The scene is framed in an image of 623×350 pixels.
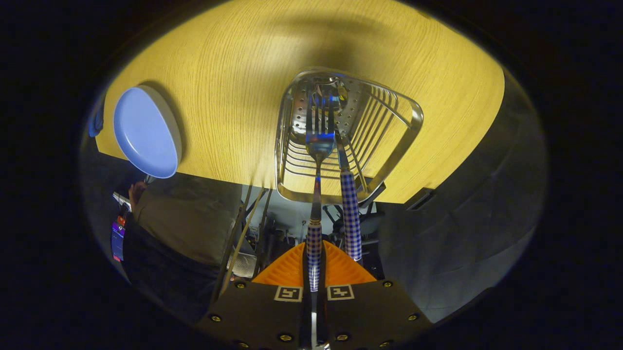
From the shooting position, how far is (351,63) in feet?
0.395

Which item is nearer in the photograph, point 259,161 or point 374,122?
point 374,122

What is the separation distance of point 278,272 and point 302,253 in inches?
1.28

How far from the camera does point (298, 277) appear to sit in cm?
8.1

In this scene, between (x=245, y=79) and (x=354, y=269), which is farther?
(x=245, y=79)

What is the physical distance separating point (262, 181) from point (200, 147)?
13.3 cm

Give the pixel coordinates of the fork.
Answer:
(319, 145)

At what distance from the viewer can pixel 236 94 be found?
0.143m

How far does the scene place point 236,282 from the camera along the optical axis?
0.205 ft

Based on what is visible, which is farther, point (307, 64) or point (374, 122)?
point (374, 122)

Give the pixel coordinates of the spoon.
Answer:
(349, 214)

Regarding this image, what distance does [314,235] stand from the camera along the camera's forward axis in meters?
0.118

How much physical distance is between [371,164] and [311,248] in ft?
0.649

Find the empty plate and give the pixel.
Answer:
(144, 131)

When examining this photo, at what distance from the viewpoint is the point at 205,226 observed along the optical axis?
315 millimetres

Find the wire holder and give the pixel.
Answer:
(413, 116)

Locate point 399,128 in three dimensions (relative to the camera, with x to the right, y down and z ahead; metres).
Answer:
(0.119, -0.087, 0.195)

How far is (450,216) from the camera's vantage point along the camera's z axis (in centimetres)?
53.5

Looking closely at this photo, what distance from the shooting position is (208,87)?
12.6cm

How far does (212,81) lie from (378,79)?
19.3cm

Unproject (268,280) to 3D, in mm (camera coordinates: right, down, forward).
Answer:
(-28, 68, 74)

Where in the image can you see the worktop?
(219,73)
